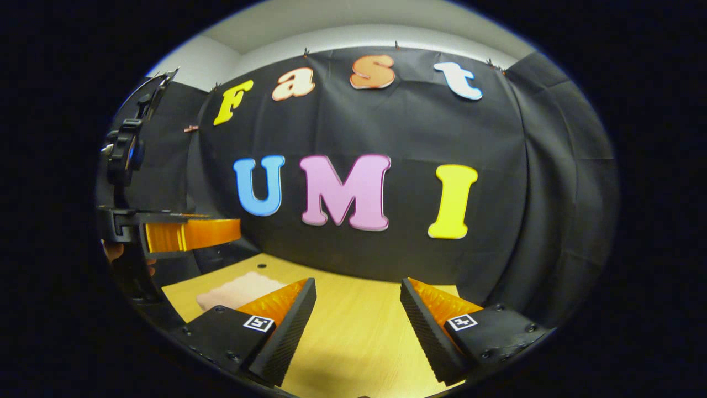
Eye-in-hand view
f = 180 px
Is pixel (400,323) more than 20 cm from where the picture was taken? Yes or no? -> yes
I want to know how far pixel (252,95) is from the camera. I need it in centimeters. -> Somewhere near 67.7 cm.
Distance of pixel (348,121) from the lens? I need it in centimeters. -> Roughly 61.2 cm.
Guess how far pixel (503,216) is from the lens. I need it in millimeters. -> 514 mm from the camera.
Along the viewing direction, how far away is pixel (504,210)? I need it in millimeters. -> Depth: 509 mm.
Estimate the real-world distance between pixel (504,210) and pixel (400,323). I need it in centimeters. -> They're about 61.9 cm apart.
